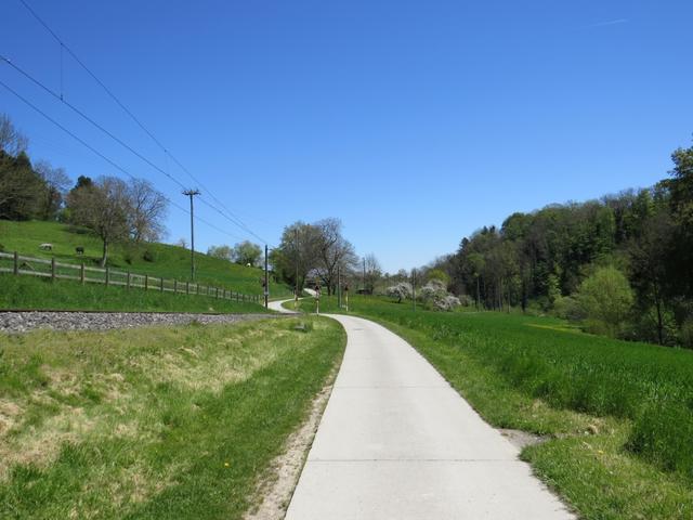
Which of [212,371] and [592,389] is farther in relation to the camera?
[212,371]

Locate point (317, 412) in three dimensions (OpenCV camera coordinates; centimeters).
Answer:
(-54, 287, 1038)

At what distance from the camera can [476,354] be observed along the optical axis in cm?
1925

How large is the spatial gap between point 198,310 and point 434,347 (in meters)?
20.3

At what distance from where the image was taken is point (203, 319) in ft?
90.3

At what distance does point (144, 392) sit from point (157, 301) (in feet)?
76.7

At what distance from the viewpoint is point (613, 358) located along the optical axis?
18.5 m

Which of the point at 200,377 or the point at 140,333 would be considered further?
the point at 140,333

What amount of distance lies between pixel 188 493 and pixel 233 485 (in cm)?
48

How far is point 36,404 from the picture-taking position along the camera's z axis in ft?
26.1

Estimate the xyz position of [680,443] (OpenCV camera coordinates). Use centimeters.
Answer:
(404, 222, 666)

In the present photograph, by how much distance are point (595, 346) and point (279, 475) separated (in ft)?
74.9

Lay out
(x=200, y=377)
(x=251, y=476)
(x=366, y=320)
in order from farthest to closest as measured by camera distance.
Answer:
(x=366, y=320), (x=200, y=377), (x=251, y=476)

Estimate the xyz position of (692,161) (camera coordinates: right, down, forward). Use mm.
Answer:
(24864, -7043, 39562)

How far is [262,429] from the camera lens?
8.74m

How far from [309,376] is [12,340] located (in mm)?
6963

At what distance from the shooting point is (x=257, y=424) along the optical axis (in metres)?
9.09

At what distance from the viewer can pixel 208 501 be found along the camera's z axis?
5.59 m

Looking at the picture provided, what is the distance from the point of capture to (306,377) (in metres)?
14.4

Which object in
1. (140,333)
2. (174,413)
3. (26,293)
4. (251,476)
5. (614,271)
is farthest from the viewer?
(614,271)

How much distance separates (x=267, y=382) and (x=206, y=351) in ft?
12.3

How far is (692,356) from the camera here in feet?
79.4

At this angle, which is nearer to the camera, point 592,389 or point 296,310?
point 592,389
